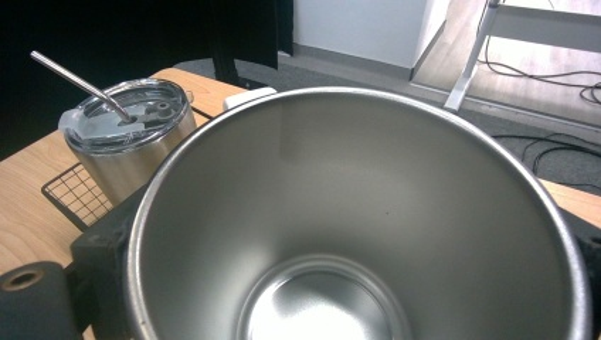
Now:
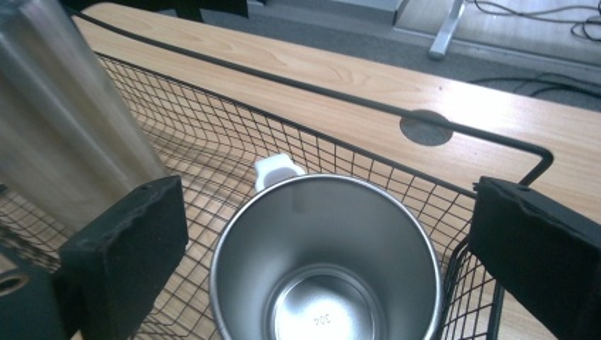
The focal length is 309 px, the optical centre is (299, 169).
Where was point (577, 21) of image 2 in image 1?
[586, 86]
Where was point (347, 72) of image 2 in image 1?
hidden
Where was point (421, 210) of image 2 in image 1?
hidden
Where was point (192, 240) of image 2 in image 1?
hidden
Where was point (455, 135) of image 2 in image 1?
hidden
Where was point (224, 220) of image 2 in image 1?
hidden
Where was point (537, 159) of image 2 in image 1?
hidden
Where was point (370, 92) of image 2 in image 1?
hidden
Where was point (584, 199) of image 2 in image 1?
hidden
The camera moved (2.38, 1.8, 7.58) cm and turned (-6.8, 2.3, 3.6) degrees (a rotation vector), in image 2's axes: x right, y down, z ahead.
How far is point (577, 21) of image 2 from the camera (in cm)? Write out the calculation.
Match in image 1: (586, 86)
Lens distortion: small
Without the rotation = (586, 86) rotated by (6.8, -2.3, -3.6) degrees = (568, 31)
Disparity in y = 31 - 21 = 10 px
Pixels from centre = 31 - 169 = -138 px
Depth = (focal length * move down - pixels from centre * move ahead) / disparity = (309 * 1.8 - (-138) * 7.58) / 10 = (556.2 - (-1046.04)) / 10 = 1602.24 / 10 = 160.2 cm
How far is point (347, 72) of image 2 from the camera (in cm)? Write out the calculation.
Match in image 1: hidden, so can't triangulate
Depth ≈ 36.2 cm
